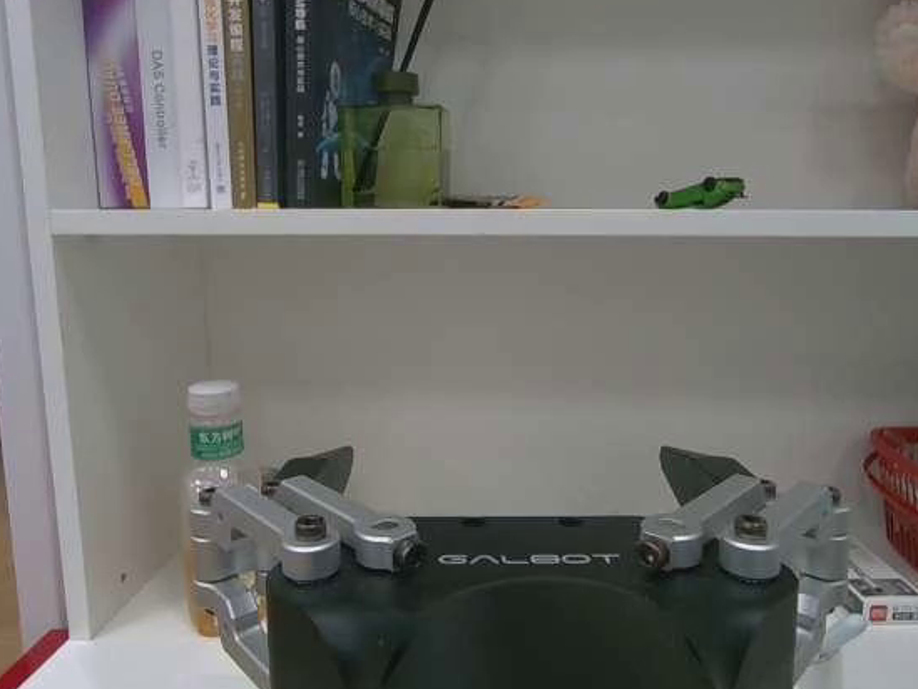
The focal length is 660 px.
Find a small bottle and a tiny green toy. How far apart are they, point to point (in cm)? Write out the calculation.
Small bottle: pixel (395, 141), depth ≈ 57.4 cm
Tiny green toy: pixel (714, 191), depth ≈ 57.8 cm
Difference across the image ≈ 28.4 cm
Depth difference = 57.8 − 57.4 = 0.4 cm
Total distance = √(difference across the image² + depth difference²) = √(28.4² + 0.4²) = 28.4 cm
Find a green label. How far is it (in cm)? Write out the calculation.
Position in the image: (209, 442)
Opposite edges: (192, 445), (243, 439)
Span in pixels = √((243 − 192)² + (445 − 439)²) = 51 px
Real span ≈ 4.0 cm
Distance from the camera = focal length × real span / span in pixels = 660 × 4.0 / 51 = 51.8 cm
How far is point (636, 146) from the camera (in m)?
0.688
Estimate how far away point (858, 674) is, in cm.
49.7
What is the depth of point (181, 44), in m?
0.511
